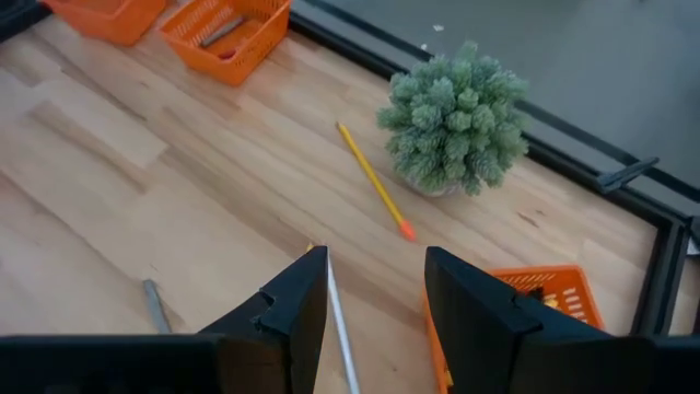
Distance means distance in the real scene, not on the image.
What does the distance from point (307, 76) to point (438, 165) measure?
255 mm

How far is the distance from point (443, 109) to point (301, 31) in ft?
1.012

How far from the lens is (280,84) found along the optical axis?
19.03 inches

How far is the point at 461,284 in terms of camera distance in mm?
81

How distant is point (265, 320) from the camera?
2.45 inches

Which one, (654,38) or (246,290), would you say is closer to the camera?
(246,290)

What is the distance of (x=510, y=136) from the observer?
31.3cm

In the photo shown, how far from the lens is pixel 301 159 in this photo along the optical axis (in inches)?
16.98

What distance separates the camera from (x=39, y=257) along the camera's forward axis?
36.0cm

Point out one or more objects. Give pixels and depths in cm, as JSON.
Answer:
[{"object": "little plant", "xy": [454, 118], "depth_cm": 30.8}, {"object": "yellow pencil", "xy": [373, 182], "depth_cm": 41.9}]

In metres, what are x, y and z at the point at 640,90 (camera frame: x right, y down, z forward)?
(1.415, -0.523, 1.695)

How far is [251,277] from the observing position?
0.363 metres

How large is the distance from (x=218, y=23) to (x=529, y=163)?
0.474 metres

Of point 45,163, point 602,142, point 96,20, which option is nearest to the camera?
point 45,163

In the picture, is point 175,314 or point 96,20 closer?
point 175,314

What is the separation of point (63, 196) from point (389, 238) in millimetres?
366

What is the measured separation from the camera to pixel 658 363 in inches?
1.46

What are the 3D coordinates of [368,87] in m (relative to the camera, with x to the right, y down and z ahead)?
(0.029, -0.154, 0.490)
